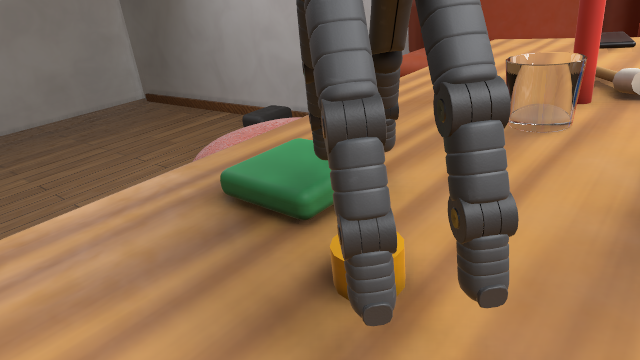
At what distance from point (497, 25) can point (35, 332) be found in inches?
79.47

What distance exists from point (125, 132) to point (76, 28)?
1477 millimetres

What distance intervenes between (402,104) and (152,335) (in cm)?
40.2

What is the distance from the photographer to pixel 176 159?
9.372 ft

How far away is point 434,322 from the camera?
189 mm

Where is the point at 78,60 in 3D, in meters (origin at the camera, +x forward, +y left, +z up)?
(4.342, 2.389, 1.182)

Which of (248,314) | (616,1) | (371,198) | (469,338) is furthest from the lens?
(616,1)

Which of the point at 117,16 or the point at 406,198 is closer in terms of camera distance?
the point at 406,198

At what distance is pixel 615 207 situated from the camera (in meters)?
0.260

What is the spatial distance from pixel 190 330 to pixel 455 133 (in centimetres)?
14.7

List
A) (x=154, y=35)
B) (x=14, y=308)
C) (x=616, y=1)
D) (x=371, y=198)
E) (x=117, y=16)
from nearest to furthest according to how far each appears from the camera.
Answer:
(x=371, y=198) < (x=14, y=308) < (x=616, y=1) < (x=154, y=35) < (x=117, y=16)

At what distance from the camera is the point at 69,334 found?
207mm

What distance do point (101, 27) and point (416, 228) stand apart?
5.017 meters

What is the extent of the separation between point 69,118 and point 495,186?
16.294ft

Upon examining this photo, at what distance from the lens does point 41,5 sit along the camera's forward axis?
13.190ft

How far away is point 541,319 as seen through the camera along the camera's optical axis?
0.184 m

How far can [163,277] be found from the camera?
242 millimetres

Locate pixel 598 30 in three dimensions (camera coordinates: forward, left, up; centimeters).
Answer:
(42.3, -26.8, 14.4)

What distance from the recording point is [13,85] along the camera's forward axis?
13.024ft

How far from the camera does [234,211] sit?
1.010ft

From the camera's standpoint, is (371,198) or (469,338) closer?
(371,198)

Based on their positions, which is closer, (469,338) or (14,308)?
(469,338)

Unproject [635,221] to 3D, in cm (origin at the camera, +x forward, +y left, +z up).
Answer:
(24.4, -17.6, -2.3)
